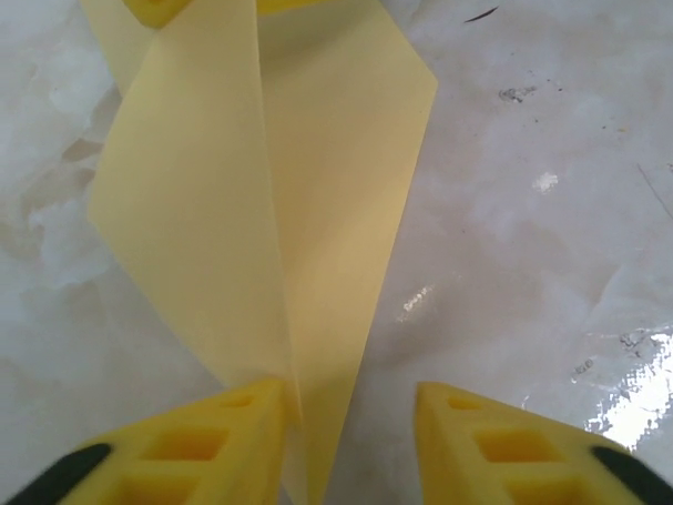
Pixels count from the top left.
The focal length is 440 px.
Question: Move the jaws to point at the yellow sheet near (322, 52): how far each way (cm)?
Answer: Left by 1.0 centimeters; up by 6.5 centimeters

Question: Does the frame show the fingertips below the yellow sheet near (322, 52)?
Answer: Yes

